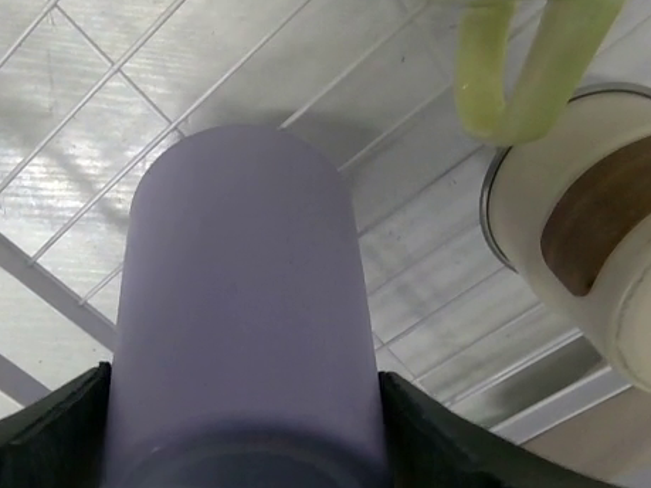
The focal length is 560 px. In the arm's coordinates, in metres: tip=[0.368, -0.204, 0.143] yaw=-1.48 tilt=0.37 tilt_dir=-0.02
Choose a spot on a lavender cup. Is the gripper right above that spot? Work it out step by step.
Lavender cup: pixel (241, 368)
Spot straight below the gripper: (245, 380)
Offset right in the image ≈ -0.001 m
Offset up in the image ≈ 0.027 m
Image right, in the arm's axes = (cos(yaw), sin(yaw)) = (cos(-1.48), sin(-1.48)) = (0.091, -0.996)
Image up, in the arm's axes = (-sin(yaw), cos(yaw)) = (0.996, 0.091)
Move = offset right × image right + offset up × image up = -0.001 × (0.091, -0.996) + 0.027 × (0.996, 0.091) = (0.027, 0.003) m
Goal = tip + move = (0.368, -0.204) + (0.027, 0.003) = (0.395, -0.201) m
Distance to move = √(0.027² + 0.003²) = 0.027 m
Lined up (within 0.02 m)? 0.027 ≥ 0.02, so no
